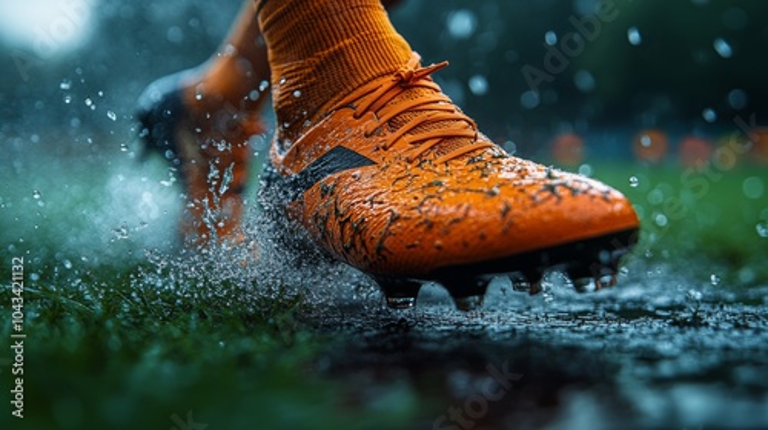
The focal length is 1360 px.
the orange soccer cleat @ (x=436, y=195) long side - 25.1 centimeters
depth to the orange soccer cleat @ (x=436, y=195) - 89.5 centimeters
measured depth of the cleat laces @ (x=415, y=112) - 100.9 centimeters
